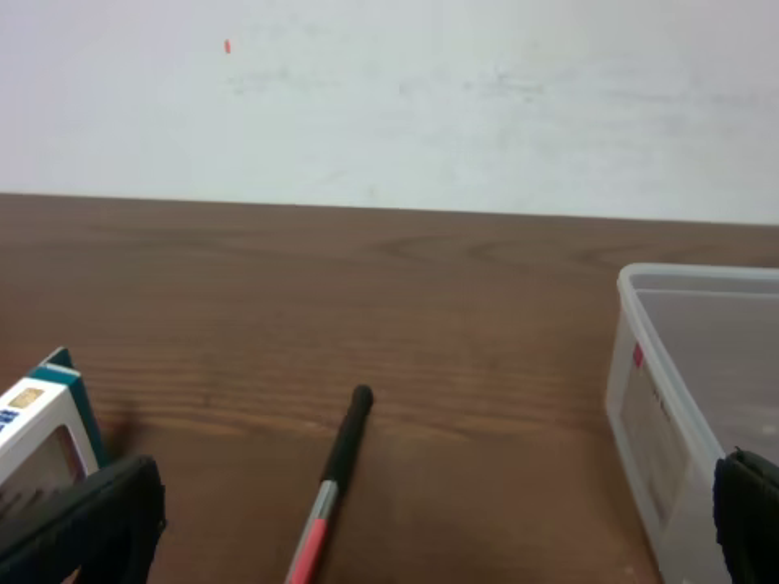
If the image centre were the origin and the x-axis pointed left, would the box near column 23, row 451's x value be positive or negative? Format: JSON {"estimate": "positive"}
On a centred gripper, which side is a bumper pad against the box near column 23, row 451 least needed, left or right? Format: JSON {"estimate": "right"}
